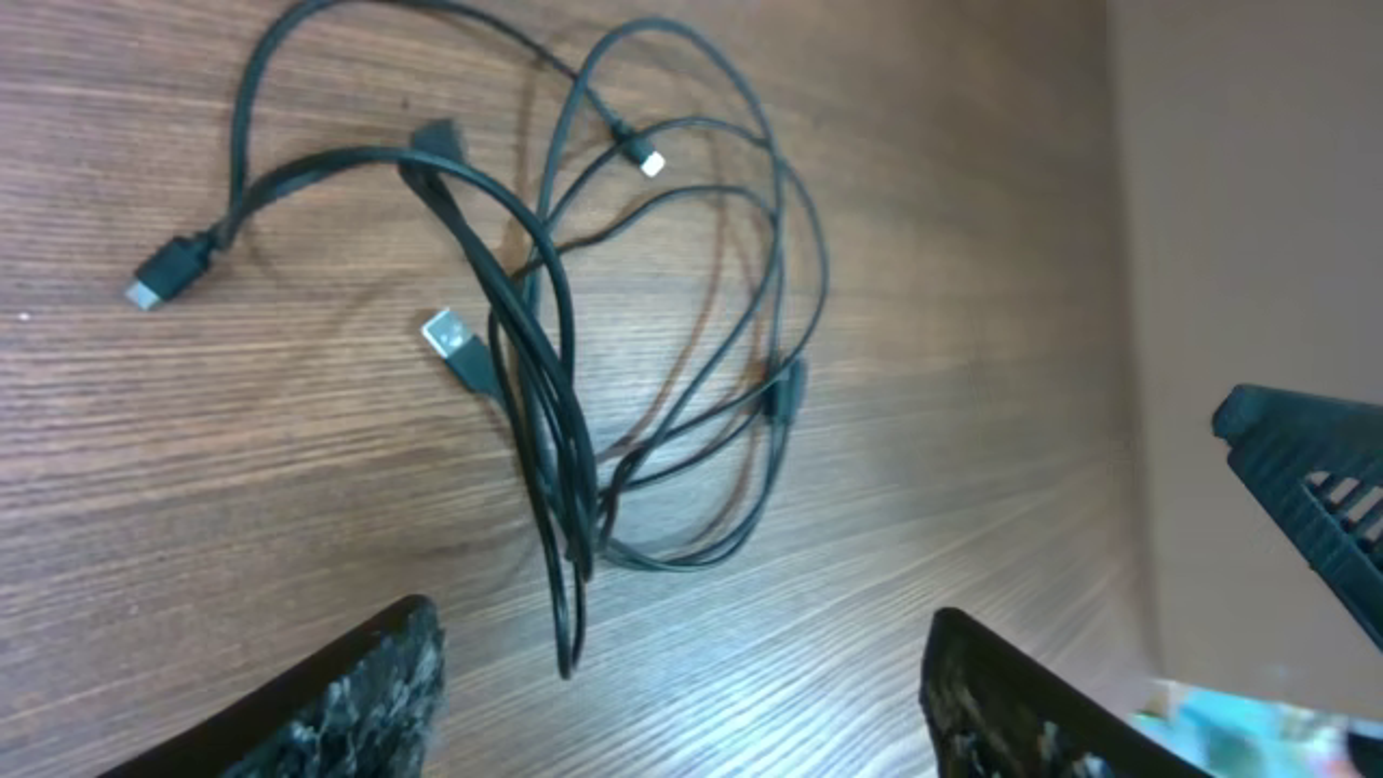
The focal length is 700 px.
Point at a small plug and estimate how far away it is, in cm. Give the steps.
Pixel: (180, 260)
Endpoints: (132, 302), (210, 237)
Size in pixels = √((210 − 132)² + (302 − 237)²) = 102 px
Real size ≈ 2.6 cm
Distance = focal length × real size ÷ size in pixels = 700 × 2.6 ÷ 102 = 17.8 cm
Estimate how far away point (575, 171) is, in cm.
28.3
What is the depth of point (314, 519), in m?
0.213
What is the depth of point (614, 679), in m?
0.285
